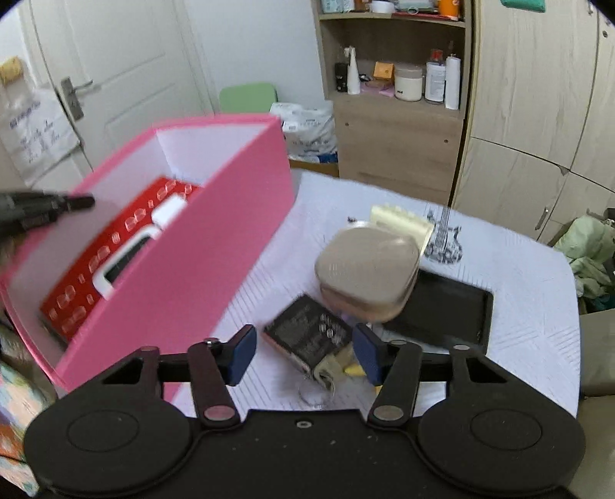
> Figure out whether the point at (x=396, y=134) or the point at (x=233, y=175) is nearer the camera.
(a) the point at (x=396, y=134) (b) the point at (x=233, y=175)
(b) the point at (x=233, y=175)
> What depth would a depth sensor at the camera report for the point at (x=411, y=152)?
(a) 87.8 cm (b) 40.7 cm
(a) 87.8 cm
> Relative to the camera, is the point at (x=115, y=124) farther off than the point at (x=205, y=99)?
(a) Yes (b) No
(b) No
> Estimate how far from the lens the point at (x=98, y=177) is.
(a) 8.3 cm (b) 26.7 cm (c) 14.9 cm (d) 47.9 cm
(b) 26.7 cm
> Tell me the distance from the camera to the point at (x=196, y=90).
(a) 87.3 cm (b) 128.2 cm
(b) 128.2 cm
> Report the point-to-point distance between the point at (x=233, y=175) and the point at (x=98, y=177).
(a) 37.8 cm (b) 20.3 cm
(b) 20.3 cm
